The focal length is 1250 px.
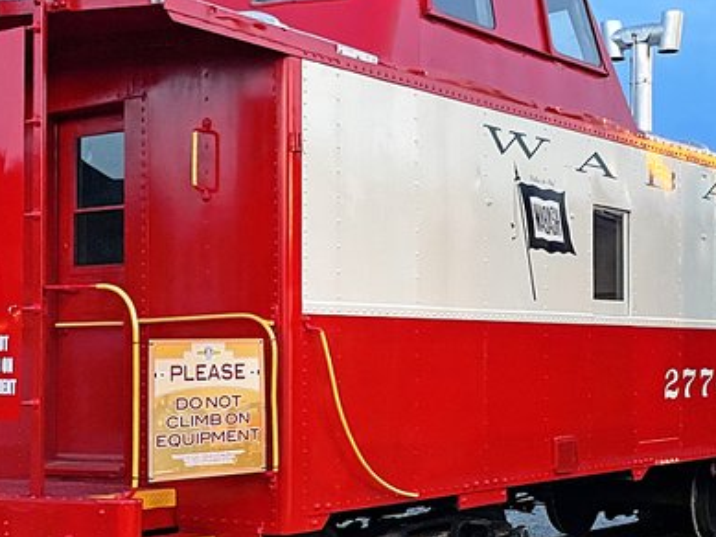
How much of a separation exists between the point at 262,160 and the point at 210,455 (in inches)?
52.2

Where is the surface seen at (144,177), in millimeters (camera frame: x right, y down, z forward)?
(-1019, -436, 6096)

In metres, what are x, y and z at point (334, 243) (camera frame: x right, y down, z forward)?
(-0.11, -0.11, 5.73)

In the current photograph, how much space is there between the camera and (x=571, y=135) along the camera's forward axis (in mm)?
7191

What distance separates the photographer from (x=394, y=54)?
6509mm

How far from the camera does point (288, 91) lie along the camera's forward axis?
555cm

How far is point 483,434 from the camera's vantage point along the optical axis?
6.49m

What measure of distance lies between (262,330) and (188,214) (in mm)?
730

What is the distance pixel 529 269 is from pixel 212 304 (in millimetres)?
1913

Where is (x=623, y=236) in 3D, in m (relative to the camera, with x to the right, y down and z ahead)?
(1.62, -0.20, 7.56)

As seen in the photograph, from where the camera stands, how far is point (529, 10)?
7.54m

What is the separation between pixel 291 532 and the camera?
5480mm

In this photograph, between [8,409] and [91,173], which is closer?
[8,409]

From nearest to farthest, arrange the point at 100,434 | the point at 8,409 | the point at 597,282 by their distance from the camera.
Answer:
the point at 8,409 < the point at 100,434 < the point at 597,282

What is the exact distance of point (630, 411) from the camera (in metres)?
7.58

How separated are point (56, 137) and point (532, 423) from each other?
293 centimetres

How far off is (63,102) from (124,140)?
43 centimetres

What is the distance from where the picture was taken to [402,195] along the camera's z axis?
6109 mm

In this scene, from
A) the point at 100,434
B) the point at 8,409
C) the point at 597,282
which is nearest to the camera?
the point at 8,409

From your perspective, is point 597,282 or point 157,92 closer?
point 157,92

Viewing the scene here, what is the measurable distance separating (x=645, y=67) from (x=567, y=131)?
3810 millimetres

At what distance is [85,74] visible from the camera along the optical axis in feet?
20.6

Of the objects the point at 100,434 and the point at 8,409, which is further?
the point at 100,434
